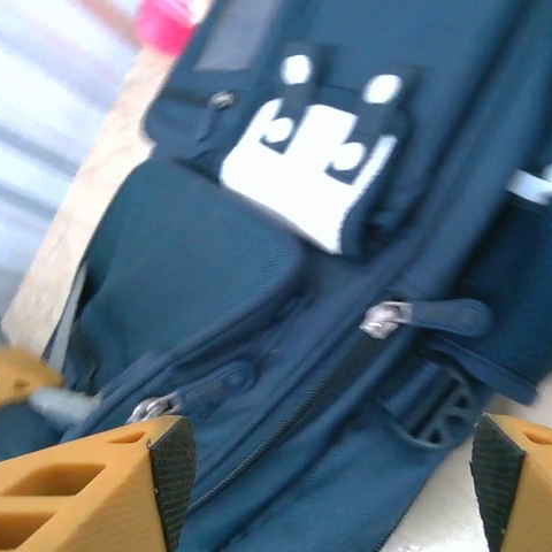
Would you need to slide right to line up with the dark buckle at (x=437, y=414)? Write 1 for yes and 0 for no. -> 1
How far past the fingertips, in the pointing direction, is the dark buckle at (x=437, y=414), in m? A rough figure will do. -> 0.06 m.
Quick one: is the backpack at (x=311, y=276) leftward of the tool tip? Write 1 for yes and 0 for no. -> 1
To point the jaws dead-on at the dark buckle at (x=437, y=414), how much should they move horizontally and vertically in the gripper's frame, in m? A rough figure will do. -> Right: 0.04 m, down: 0.05 m.
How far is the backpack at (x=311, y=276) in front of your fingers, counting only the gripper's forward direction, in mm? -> 107 mm.
